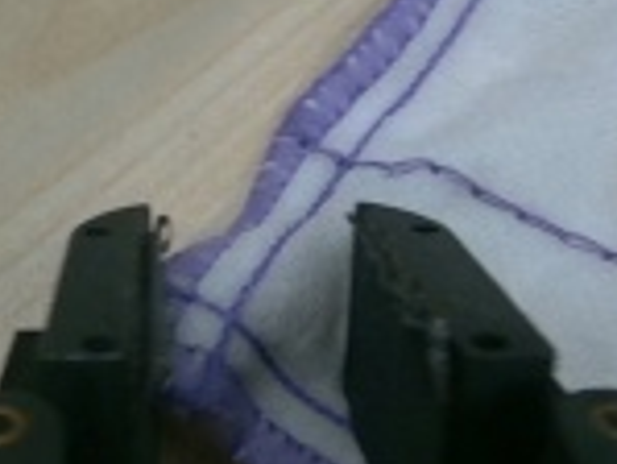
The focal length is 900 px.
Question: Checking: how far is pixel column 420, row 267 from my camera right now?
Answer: approximately 3.3 inches

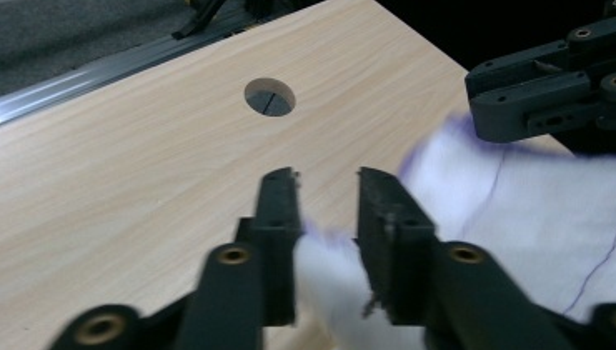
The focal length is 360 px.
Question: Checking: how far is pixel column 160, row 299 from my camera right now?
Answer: approximately 8.7 inches

